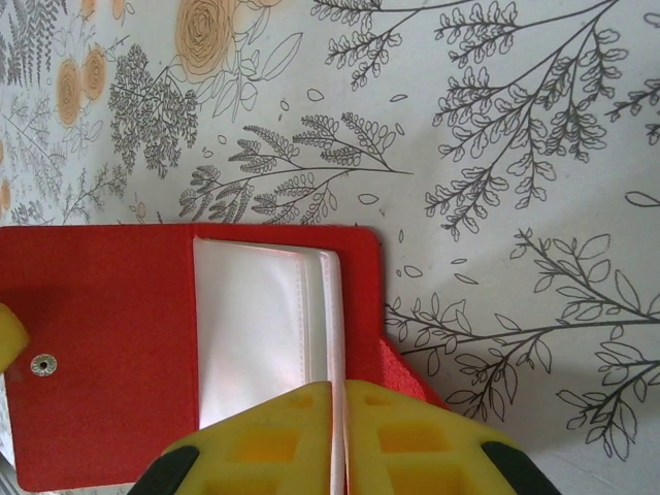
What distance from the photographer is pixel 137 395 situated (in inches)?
6.53

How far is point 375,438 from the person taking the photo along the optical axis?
2.58 inches

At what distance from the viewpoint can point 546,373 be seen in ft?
0.282

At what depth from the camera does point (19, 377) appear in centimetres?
15.4

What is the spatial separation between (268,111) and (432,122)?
0.198 feet

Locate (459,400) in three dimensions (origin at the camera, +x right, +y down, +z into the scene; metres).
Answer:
(0.031, 0.038, 0.099)

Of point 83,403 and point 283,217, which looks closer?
point 283,217

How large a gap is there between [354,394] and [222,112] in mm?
115

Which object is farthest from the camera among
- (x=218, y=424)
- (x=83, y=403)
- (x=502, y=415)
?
(x=83, y=403)

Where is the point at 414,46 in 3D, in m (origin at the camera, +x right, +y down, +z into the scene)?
(0.020, -0.050, 0.100)

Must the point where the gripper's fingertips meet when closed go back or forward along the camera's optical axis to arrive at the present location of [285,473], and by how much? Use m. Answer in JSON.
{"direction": "back", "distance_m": 0.035}

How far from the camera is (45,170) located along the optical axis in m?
0.284

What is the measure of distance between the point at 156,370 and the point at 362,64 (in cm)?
14.1

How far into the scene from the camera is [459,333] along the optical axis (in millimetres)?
98

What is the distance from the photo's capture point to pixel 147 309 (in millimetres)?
163

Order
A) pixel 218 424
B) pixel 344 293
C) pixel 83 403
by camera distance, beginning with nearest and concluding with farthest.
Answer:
1. pixel 218 424
2. pixel 344 293
3. pixel 83 403

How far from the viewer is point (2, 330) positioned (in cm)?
12.6

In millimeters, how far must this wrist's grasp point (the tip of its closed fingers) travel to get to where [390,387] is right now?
19

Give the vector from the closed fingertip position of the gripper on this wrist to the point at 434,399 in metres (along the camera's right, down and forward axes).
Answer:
(0.023, 0.001, 0.004)

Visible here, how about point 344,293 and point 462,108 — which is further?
point 344,293

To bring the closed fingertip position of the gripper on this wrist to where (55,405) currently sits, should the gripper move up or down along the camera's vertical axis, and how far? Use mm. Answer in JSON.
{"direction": "down", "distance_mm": 28}

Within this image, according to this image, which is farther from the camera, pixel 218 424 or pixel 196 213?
pixel 196 213

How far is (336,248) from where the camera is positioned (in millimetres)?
116

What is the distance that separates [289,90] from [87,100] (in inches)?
6.56

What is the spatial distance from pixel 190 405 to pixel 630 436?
0.153 meters

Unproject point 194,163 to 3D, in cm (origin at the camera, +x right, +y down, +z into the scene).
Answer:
(-5.7, -3.4, 16.5)

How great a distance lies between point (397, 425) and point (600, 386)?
43 millimetres
